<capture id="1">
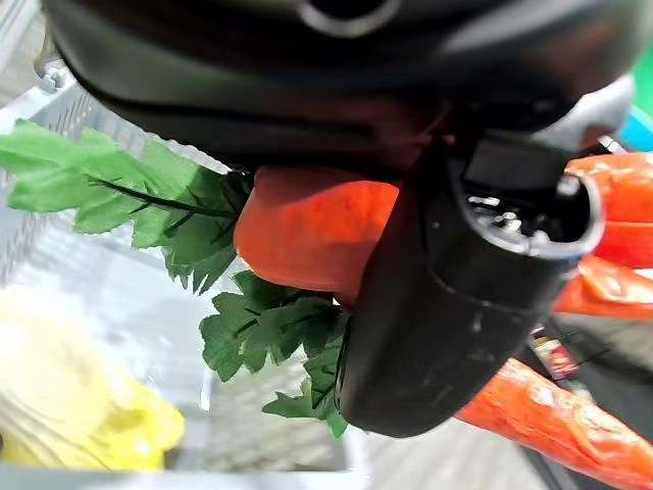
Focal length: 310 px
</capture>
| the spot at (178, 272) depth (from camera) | 114 mm. |
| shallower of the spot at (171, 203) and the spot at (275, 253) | The spot at (275, 253). |
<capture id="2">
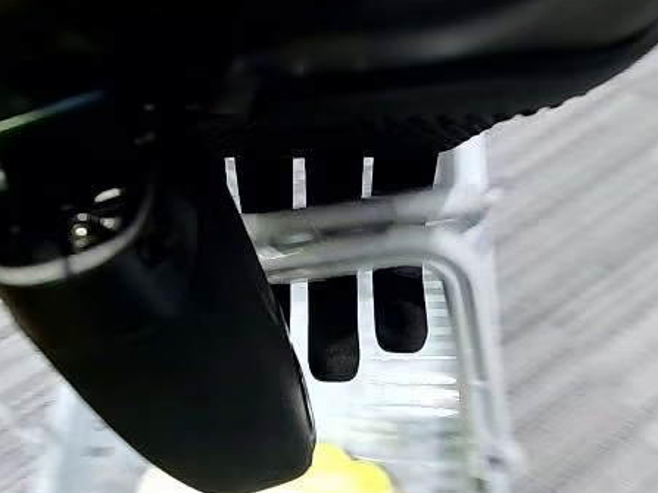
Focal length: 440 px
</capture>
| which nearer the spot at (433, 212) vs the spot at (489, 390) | The spot at (433, 212). |
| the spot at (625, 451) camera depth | 587 mm. |
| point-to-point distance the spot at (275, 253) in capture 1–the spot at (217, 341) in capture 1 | 57 mm. |
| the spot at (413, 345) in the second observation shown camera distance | 128 mm. |
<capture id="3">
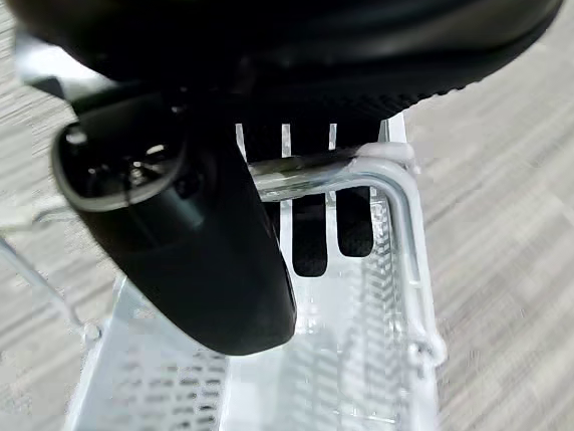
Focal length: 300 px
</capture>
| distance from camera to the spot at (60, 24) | 47 mm. |
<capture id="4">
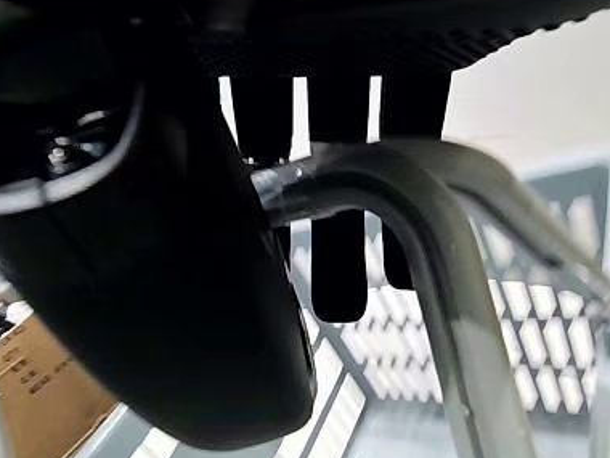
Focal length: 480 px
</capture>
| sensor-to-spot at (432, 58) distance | 74 mm. |
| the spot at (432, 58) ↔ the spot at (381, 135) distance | 35 mm. |
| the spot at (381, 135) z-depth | 108 mm. |
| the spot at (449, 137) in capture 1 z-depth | 59 mm. |
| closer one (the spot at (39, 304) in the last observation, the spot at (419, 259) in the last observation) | The spot at (39, 304) in the last observation. |
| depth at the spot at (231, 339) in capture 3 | 85 mm. |
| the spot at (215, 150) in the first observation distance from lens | 74 mm. |
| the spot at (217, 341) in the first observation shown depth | 116 mm. |
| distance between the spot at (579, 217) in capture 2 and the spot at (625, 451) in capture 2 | 373 mm. |
